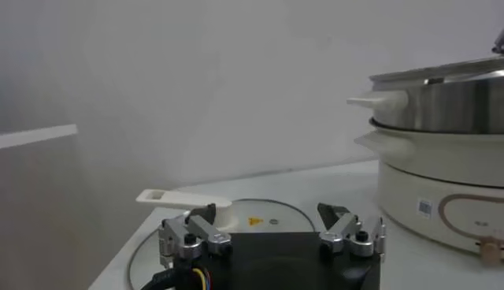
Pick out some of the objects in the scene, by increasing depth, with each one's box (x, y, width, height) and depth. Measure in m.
- stainless steel steamer pot: [347, 56, 157, 78]; 0.259 m
- white electric cooker: [348, 56, 156, 209]; 0.283 m

